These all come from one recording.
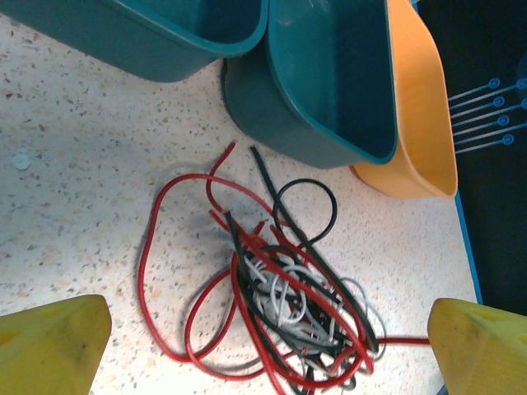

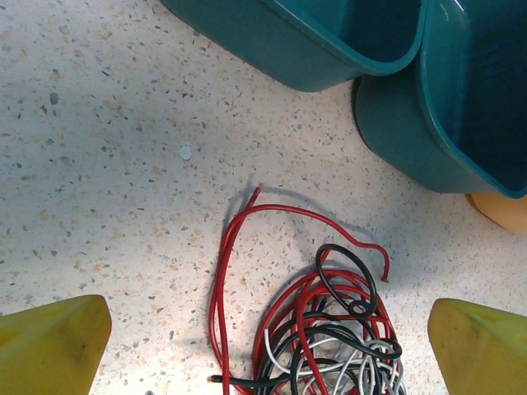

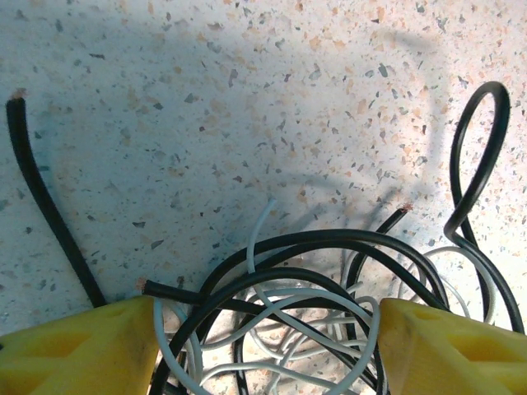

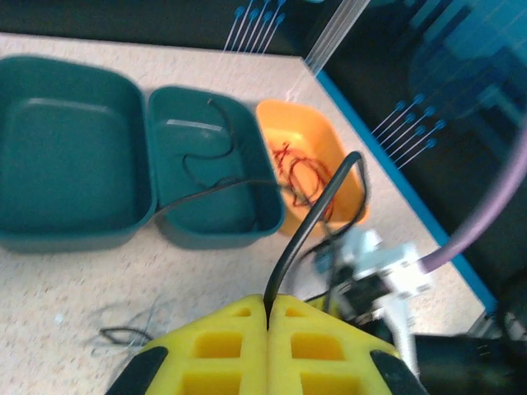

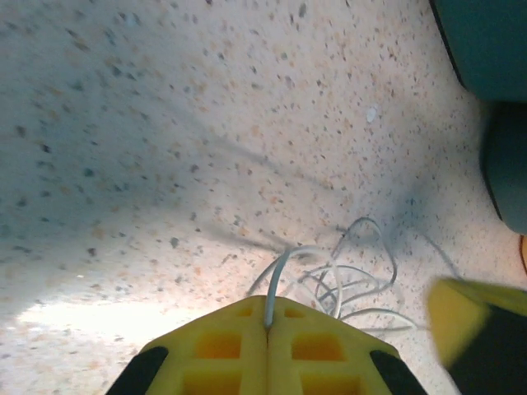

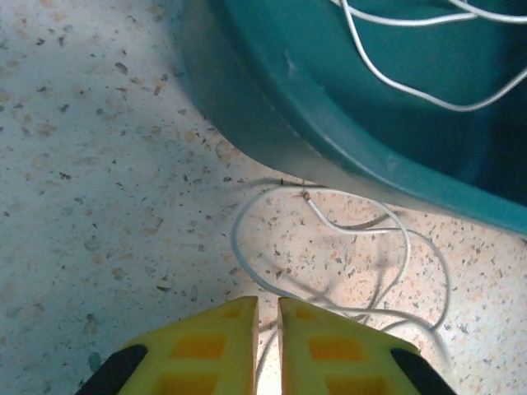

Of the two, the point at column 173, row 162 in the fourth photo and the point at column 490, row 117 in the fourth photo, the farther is the point at column 490, row 117 in the fourth photo.
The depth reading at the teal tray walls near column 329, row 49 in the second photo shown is 0.149 metres.
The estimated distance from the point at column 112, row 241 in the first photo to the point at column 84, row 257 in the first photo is 0.015 metres.
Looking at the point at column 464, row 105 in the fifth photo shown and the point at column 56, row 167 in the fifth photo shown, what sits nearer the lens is the point at column 56, row 167 in the fifth photo shown.
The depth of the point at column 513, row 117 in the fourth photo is 0.574 metres.
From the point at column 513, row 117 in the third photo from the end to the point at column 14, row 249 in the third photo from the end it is 0.768 metres.
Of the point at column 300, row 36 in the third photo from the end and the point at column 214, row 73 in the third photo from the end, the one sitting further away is the point at column 300, row 36 in the third photo from the end.
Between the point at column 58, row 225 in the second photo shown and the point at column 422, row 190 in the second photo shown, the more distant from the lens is the point at column 422, row 190 in the second photo shown.
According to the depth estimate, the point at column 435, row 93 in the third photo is 0.121 metres from the camera.
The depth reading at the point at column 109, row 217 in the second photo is 0.150 metres.
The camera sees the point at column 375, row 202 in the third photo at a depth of 0.119 metres.
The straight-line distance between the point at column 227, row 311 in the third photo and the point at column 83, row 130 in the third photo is 0.068 metres.
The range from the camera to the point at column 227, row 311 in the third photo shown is 0.104 metres.
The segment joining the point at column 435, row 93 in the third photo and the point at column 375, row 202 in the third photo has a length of 0.047 metres.
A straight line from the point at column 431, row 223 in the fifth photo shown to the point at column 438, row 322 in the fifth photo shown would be 0.094 metres long.
